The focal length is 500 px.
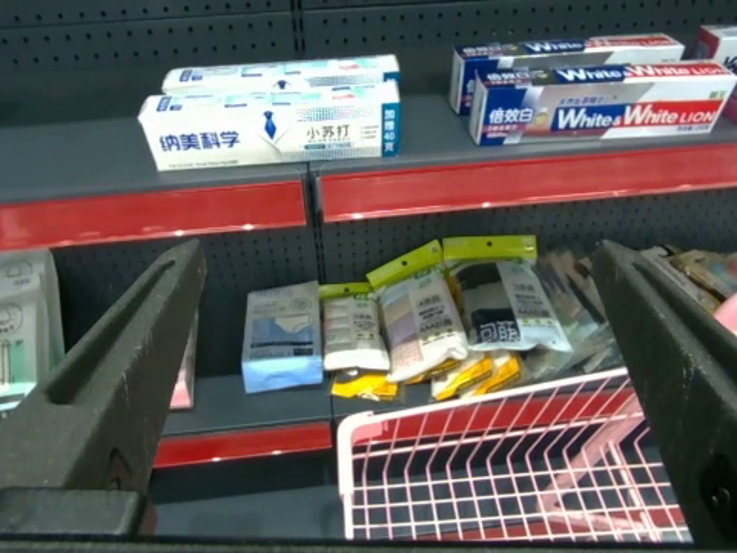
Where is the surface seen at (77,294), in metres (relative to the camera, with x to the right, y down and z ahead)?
(-0.505, 0.031, 0.866)

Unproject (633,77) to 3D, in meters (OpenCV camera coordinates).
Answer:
(0.232, -0.175, 0.450)

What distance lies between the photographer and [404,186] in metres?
0.444

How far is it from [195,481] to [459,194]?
883 millimetres

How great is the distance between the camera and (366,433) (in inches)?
18.94

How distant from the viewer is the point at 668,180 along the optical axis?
489 millimetres

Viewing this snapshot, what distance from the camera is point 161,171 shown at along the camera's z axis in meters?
0.441

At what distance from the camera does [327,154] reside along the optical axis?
44.3cm

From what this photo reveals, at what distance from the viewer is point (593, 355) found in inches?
31.90

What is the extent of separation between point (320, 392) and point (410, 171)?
434 millimetres

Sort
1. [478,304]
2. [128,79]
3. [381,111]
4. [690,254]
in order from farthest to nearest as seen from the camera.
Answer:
1. [690,254]
2. [478,304]
3. [128,79]
4. [381,111]

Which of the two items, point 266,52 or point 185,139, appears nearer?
point 185,139

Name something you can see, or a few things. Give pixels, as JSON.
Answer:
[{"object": "cart", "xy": [484, 460]}]

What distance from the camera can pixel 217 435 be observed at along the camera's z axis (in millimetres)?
721

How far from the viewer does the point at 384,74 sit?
0.469 metres

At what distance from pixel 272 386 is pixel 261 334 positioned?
82mm

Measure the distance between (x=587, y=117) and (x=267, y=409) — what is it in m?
0.561

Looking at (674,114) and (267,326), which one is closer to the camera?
(674,114)
